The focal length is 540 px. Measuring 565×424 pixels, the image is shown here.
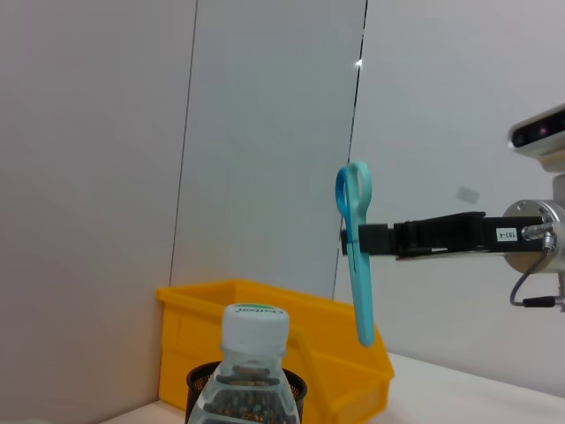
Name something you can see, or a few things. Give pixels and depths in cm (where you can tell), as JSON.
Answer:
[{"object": "bottle cap", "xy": [254, 322], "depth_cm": 24.0}, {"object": "yellow bin", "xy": [307, 364], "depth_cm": 46.3}, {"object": "scissors", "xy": [355, 256]}]

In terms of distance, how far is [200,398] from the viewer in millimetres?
250

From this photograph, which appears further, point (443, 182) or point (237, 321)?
point (443, 182)

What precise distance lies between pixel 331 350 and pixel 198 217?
0.683ft

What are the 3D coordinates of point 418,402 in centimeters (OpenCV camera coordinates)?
(17.2, 22.8, 65.9)

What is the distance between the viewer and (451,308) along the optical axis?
2.709 feet

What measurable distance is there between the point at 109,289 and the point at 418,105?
22.18 inches

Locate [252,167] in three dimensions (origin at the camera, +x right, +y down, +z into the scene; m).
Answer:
(-0.031, -0.060, 0.678)

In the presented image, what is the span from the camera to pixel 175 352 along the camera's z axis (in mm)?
555

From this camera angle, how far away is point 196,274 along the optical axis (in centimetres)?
61.0

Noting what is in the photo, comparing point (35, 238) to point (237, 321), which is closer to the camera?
point (237, 321)

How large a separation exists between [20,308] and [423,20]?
2.313ft

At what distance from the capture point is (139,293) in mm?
539

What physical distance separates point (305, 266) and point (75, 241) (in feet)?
1.391

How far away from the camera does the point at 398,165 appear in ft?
2.838

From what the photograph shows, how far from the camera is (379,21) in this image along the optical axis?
880mm

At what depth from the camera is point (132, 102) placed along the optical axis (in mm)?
506

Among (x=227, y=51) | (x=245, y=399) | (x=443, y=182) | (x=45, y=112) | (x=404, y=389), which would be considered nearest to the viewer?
(x=245, y=399)
